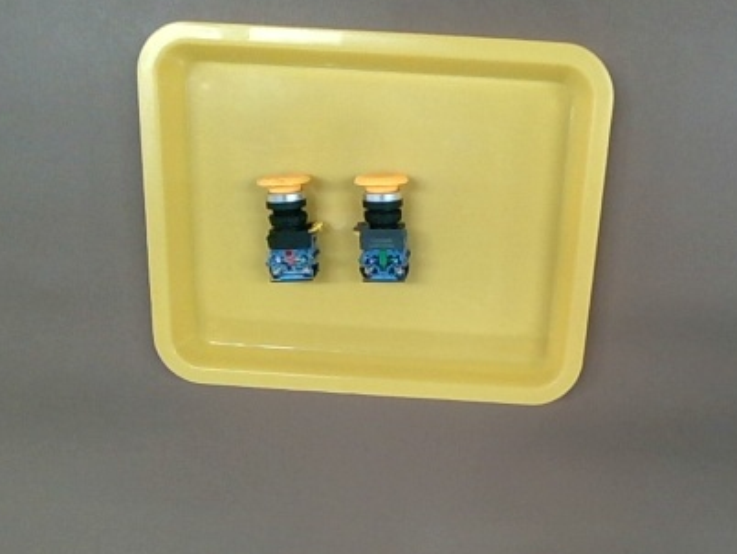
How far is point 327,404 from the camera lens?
1.947 feet

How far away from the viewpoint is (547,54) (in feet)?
1.63

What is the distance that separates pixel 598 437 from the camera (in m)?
0.57

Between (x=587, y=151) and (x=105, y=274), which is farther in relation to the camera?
(x=105, y=274)

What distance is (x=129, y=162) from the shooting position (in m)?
0.57

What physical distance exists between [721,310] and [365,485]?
327mm

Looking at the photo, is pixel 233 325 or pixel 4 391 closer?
pixel 233 325

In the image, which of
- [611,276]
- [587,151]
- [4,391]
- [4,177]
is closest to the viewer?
[587,151]

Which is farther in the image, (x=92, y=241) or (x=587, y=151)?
(x=92, y=241)

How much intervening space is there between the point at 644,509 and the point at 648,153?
29.8 cm

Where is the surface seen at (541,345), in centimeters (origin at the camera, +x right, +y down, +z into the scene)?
(14.0, 5.5, 56.0)

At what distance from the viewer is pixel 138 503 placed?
25.07 inches

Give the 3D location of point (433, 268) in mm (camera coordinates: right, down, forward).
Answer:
(52, -6, 560)

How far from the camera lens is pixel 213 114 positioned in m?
0.56

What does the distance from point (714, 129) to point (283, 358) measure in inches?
14.73

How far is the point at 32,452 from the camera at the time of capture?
640mm

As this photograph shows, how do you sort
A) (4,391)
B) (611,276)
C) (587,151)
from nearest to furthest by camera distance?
(587,151), (611,276), (4,391)

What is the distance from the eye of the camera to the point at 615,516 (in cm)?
57.8

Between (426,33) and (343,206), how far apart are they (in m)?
0.14

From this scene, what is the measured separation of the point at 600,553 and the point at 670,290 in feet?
0.79

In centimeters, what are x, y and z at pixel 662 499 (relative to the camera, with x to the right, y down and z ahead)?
(25.1, 19.0, 56.9)

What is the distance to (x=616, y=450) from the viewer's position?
0.57 metres

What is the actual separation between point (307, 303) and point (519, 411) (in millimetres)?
195
